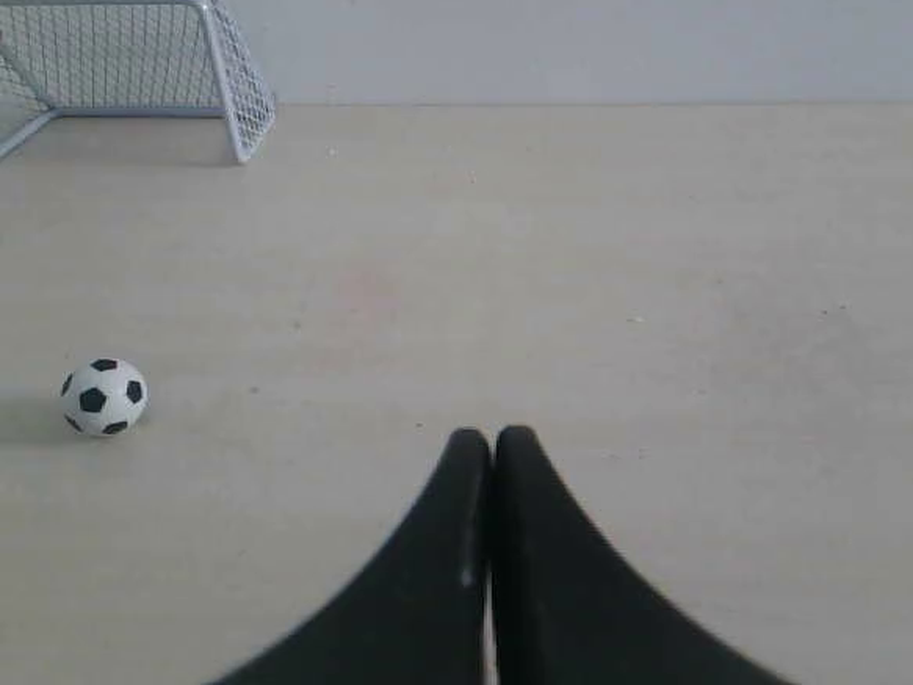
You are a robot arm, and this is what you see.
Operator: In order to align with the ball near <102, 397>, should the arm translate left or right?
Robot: left
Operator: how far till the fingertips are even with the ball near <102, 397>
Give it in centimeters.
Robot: 20.3
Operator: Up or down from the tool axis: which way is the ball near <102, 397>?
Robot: down
